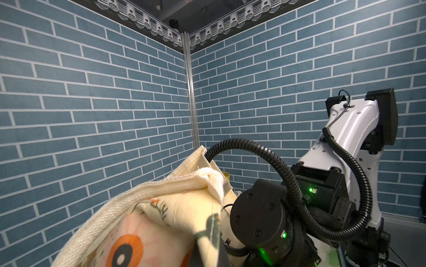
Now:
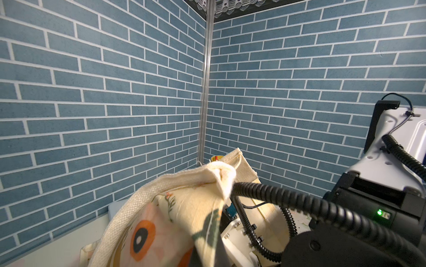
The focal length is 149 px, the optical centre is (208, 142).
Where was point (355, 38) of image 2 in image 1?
[314, 45]
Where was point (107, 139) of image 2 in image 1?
[104, 177]
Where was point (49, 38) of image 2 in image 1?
[44, 100]
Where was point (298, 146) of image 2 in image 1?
[288, 148]
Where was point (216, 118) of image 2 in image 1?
[208, 137]
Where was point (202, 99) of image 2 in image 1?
[192, 121]
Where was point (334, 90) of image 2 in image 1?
[307, 91]
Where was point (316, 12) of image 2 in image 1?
[275, 29]
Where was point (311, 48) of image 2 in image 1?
[278, 59]
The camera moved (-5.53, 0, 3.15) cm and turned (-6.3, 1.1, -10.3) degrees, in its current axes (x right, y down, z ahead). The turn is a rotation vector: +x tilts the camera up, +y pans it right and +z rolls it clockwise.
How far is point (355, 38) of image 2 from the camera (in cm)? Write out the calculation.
In image 1: (314, 45)
Lens distortion: small, but non-square pixels can throw off triangulation
Estimated depth ≈ 56.6 cm
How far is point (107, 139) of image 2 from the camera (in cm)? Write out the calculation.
In image 1: (104, 177)
Lens distortion: small
With the camera's turn undone = (104, 177) rotated by (6.3, -1.1, 10.3) degrees = (98, 141)
Disparity in x = 98 - 107 = -9 px, too small to triangulate
Estimated depth ≈ 54.3 cm
